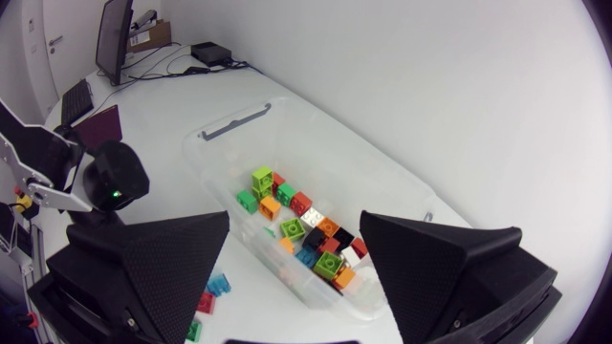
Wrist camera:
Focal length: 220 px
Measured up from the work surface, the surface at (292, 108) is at 16.9 centimeters.
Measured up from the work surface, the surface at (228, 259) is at 0.0 centimeters.
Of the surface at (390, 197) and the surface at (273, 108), the surface at (390, 197) is lower.
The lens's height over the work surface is 34.2 centimeters.
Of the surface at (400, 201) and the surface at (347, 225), the surface at (347, 225) is lower.
